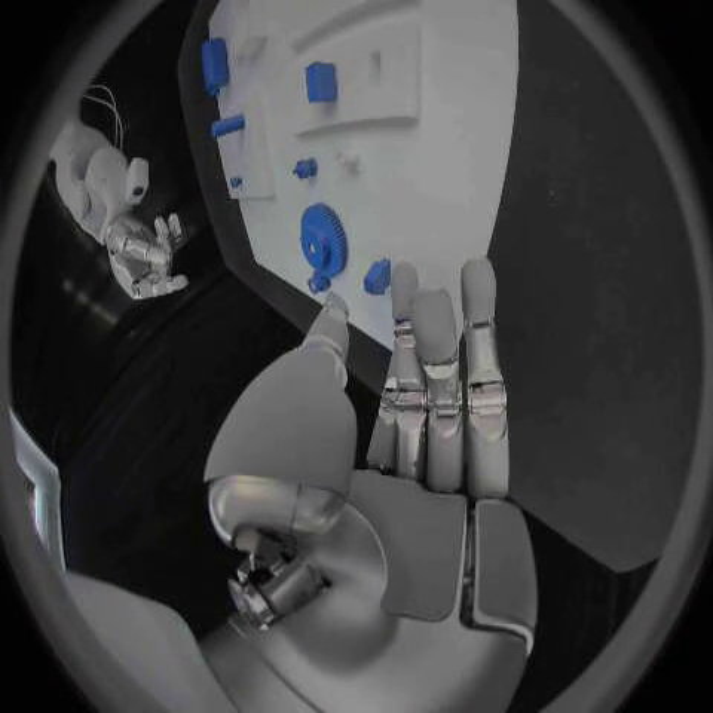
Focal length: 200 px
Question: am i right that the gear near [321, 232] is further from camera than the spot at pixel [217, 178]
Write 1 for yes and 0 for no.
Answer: 0

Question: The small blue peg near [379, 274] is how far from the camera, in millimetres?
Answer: 173mm

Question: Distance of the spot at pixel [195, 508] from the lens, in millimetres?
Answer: 466mm

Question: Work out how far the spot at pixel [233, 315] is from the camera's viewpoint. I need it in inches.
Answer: 41.8in

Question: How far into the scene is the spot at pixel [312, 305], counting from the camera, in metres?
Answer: 0.318m

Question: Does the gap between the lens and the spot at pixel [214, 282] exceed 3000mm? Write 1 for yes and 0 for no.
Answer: 0

